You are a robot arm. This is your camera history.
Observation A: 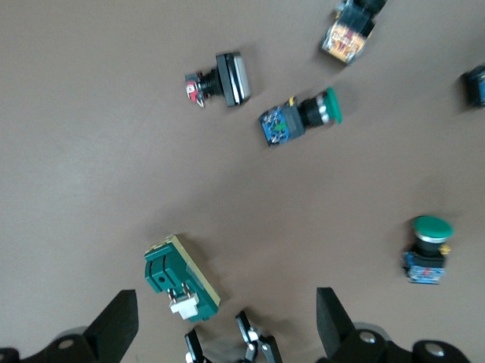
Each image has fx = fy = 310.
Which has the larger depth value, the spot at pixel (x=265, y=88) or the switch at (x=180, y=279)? The switch at (x=180, y=279)
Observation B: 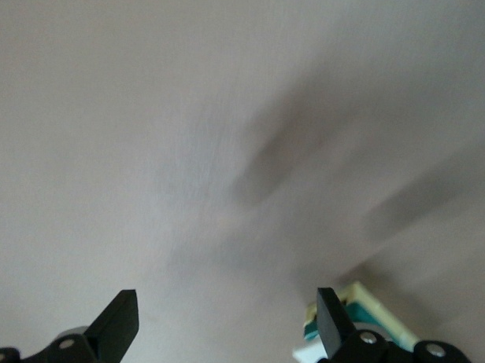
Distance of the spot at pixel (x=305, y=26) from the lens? Approx. 14.0 cm
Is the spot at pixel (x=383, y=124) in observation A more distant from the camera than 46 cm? No
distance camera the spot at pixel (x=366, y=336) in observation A Approx. 10.2 cm
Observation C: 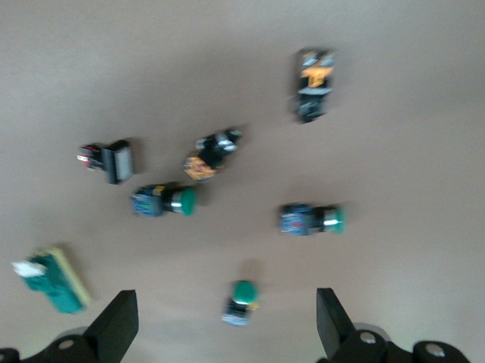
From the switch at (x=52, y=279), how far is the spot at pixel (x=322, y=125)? Approx. 46.6 cm
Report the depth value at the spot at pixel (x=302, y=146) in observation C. Approx. 37.6 cm
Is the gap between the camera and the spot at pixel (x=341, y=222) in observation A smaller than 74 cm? Yes
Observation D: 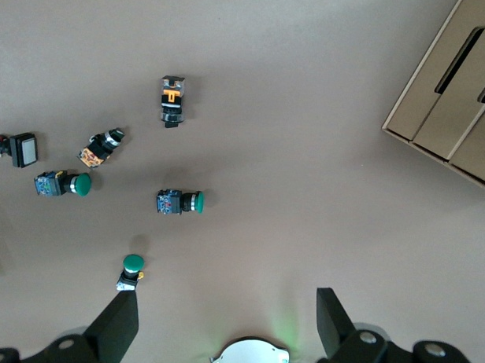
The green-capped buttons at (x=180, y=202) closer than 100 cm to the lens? Yes
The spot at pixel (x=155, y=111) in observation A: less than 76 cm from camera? Yes
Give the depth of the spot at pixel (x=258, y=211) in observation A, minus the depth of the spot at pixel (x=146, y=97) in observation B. 19.5 cm
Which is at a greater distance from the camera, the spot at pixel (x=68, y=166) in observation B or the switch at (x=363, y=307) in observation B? The spot at pixel (x=68, y=166) in observation B
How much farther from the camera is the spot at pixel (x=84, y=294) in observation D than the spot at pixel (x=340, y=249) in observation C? 20.1 cm
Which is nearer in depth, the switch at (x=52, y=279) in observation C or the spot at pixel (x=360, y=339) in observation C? The spot at pixel (x=360, y=339) in observation C
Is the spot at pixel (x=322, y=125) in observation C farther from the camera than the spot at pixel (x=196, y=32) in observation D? No
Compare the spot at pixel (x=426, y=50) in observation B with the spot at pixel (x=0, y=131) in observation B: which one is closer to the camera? The spot at pixel (x=426, y=50) in observation B
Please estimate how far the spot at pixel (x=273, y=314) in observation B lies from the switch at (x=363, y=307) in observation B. Approx. 7.3 cm
